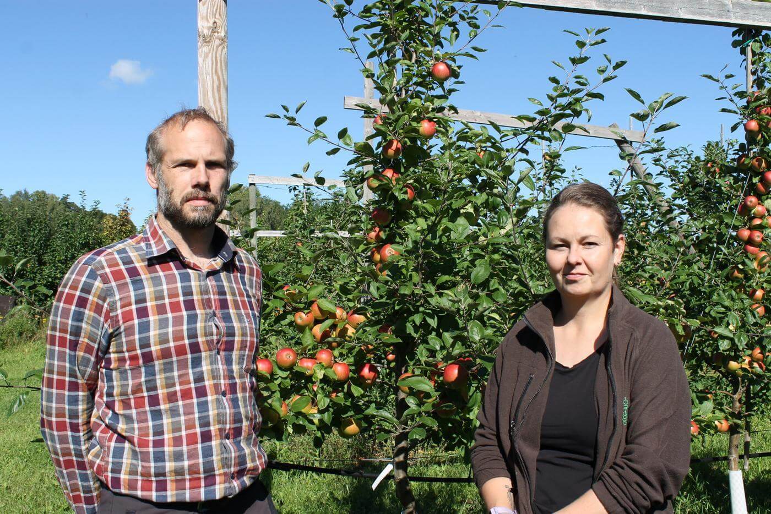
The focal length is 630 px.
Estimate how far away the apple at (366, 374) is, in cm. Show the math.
Endpoints: (367, 363), (367, 386)
Actual size ≈ 7.9 cm
Size in pixels = 386 - 363 = 23 px
Depth = focal length · actual size / size in pixels = 630 · 7.9 / 23 = 216.4 cm
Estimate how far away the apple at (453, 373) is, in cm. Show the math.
Endpoints: (455, 362), (455, 388)
Actual size ≈ 7.4 cm
Size in pixels = 388 - 362 = 26 px
Depth = focal length · actual size / size in pixels = 630 · 7.4 / 26 = 179.3 cm
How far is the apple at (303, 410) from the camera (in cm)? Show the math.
Endpoints: (289, 404), (312, 404)
Actual size ≈ 7.2 cm
Size in pixels = 312 - 289 = 23 px
Depth = focal length · actual size / size in pixels = 630 · 7.2 / 23 = 197.2 cm
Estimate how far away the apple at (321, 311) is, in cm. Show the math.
Endpoints: (311, 304), (334, 318)
Actual size ≈ 8.7 cm
Size in pixels = √((334 - 311)² + (318 - 304)²) = 27 px
Depth = focal length · actual size / size in pixels = 630 · 8.7 / 27 = 203.0 cm
